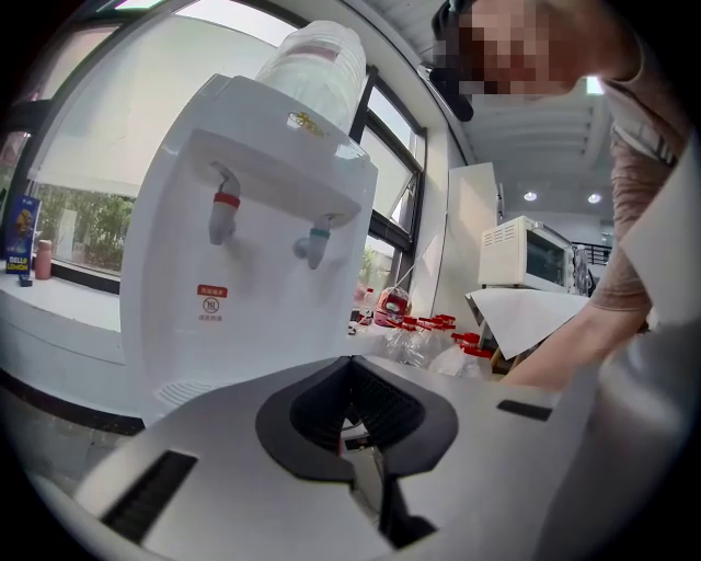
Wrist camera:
hey which is further back, the surface at (376, 231) or the surface at (219, 147) The surface at (376, 231), it's more distant.
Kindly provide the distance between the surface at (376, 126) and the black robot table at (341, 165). There isn't a black robot table in this view.
Would you say the surface at (381, 163) lies more than 2800 mm from where the camera is? Nope
Find a red tap. Give the pixel, then the depth in mm. (225, 214), 124 mm
